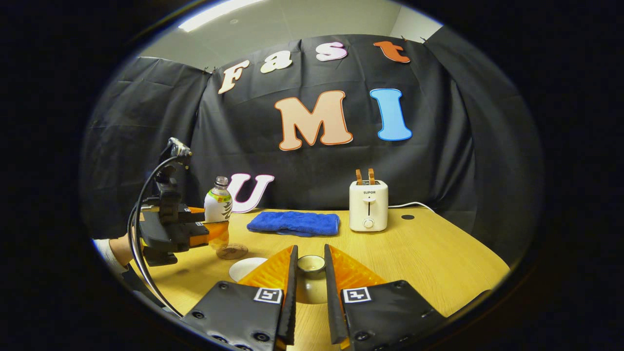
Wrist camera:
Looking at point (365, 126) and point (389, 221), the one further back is point (365, 126).
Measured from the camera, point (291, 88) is 0.762 m away.
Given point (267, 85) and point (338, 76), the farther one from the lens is point (267, 85).
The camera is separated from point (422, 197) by 0.600 m.
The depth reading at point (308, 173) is 0.796 m.
